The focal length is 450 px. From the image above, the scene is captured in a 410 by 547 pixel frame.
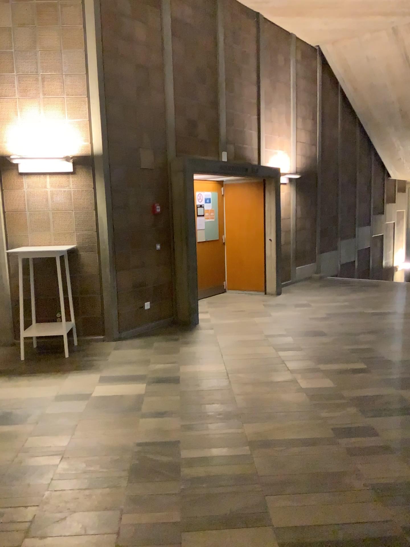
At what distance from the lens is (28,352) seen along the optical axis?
4.86 m

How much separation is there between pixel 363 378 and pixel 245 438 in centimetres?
150

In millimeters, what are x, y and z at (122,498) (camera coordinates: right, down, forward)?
(-449, 1254, 2473)

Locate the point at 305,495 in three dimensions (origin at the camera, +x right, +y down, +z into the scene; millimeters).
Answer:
(545, 1228, 2445)

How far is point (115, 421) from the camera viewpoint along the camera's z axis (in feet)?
11.0

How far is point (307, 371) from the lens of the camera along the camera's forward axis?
4266 millimetres

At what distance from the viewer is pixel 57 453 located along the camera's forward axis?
2.93 meters

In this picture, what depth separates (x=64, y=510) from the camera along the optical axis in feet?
7.79

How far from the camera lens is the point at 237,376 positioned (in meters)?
4.23

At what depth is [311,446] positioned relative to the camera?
294cm

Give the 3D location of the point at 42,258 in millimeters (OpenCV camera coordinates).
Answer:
(-1770, -98, 4980)

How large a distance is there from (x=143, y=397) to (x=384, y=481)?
1.95 metres

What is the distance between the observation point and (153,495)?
249 cm

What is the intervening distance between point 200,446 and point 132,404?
0.87m

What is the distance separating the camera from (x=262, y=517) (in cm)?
230

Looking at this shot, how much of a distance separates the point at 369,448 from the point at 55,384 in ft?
8.74
